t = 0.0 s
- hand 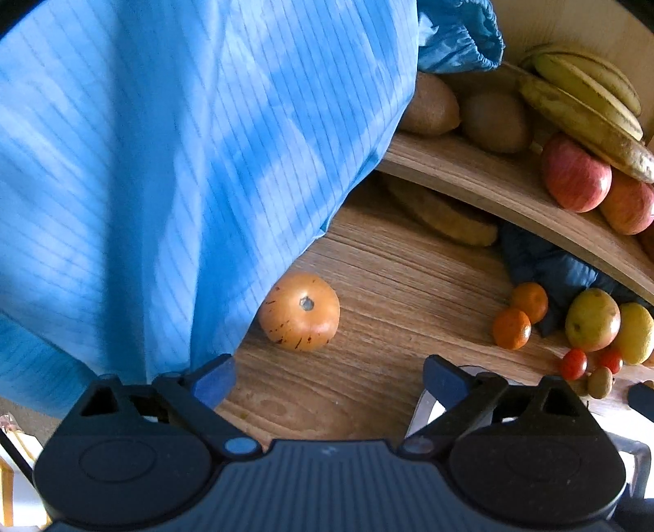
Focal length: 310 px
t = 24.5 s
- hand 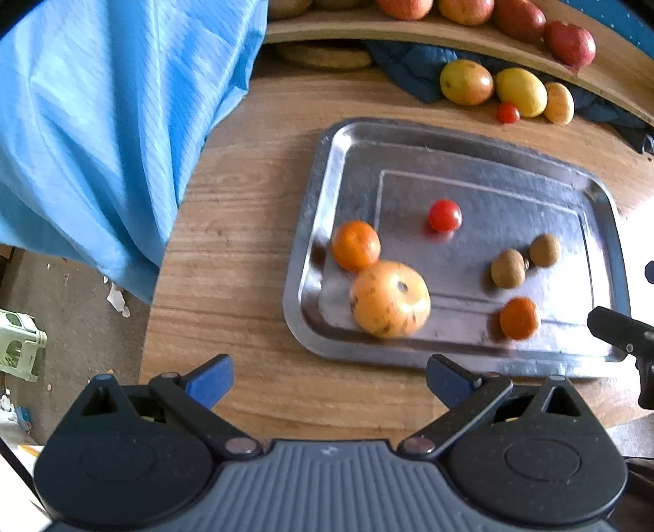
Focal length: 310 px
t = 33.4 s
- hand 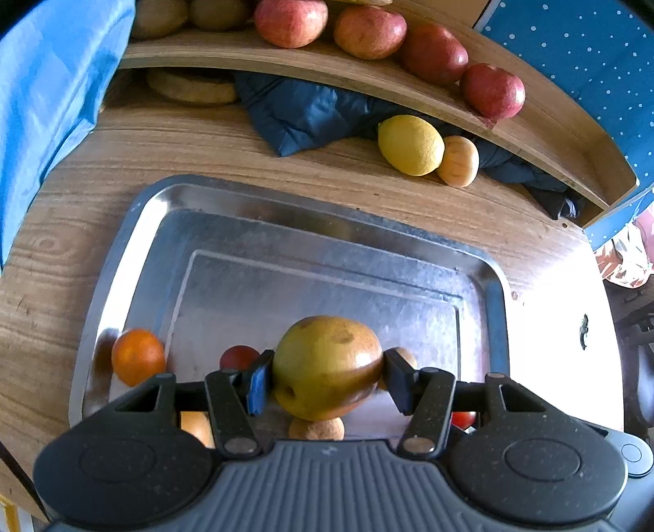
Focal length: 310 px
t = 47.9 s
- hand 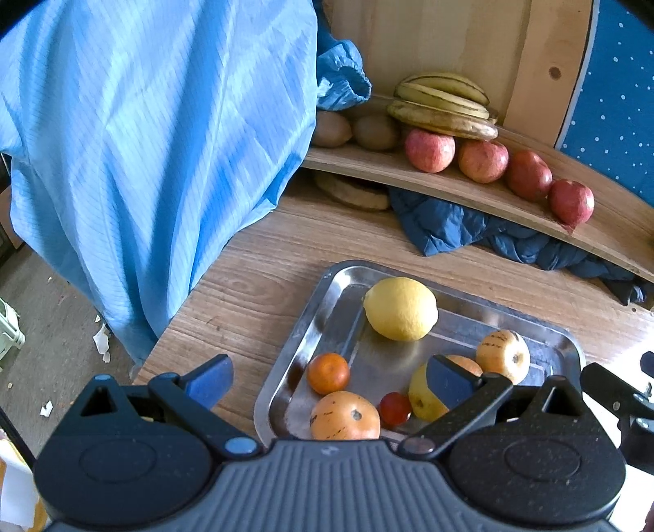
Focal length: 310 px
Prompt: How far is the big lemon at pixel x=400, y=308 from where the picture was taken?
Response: approximately 22.6 centimeters

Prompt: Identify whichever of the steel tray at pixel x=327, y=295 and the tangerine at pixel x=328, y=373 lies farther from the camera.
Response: the steel tray

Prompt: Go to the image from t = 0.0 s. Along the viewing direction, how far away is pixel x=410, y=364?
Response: approximately 18.1 centimeters

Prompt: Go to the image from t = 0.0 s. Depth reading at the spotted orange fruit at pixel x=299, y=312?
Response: approximately 15.6 centimeters

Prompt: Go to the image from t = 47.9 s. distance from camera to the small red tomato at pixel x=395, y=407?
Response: approximately 20.1 centimeters

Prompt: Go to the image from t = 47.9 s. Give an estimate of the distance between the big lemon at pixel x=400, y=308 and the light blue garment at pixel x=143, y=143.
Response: approximately 24.9 centimeters

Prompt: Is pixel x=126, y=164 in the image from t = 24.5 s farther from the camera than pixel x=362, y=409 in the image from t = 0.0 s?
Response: yes

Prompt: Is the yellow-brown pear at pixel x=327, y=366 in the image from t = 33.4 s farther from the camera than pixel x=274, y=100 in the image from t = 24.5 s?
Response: no

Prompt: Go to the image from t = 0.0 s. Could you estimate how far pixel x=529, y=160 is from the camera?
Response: approximately 18.1 centimeters

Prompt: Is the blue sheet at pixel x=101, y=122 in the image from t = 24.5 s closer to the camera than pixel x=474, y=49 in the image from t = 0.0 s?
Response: no

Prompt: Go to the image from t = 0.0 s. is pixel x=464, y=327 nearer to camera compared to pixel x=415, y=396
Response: no

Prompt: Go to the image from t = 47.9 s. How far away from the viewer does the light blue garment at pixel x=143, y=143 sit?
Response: approximately 19.2 centimeters

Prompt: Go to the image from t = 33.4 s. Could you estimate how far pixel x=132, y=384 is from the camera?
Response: approximately 12.3 centimeters

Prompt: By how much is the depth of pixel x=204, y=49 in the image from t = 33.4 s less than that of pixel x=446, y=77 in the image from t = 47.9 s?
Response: 10.6 centimeters

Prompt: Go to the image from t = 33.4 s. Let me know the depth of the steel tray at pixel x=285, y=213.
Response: approximately 19.8 centimeters

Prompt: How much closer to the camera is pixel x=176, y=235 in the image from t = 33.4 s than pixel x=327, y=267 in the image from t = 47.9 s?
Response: 13.3 centimeters

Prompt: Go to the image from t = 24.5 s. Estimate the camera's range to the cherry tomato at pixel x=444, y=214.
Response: approximately 19.0 centimeters

